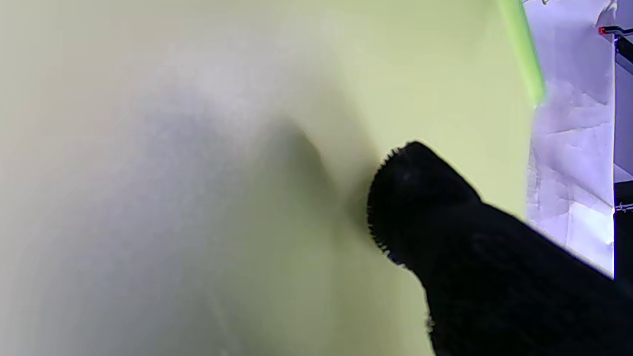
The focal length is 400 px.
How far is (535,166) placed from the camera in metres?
0.830

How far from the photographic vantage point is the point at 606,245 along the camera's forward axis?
2.805ft

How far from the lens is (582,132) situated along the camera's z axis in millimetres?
943

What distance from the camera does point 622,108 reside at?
1.731 metres

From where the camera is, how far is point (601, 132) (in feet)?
3.189

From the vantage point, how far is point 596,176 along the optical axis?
0.904m

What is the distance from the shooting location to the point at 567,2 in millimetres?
1113

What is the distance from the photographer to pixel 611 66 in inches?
43.37

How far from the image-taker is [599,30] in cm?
113.6
